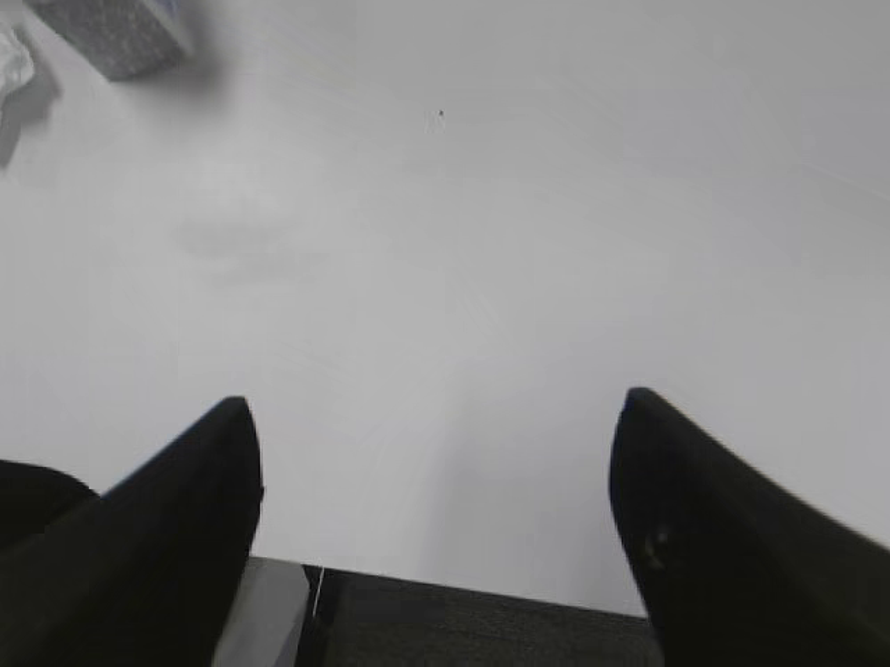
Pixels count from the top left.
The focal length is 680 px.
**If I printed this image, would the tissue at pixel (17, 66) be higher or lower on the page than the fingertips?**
Higher.

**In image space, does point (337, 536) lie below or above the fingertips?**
Below.

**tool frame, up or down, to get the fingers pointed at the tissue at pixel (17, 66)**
Up.

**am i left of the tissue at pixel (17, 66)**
no

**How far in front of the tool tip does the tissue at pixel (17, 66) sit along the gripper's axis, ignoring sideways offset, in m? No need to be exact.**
Approx. 0.22 metres.

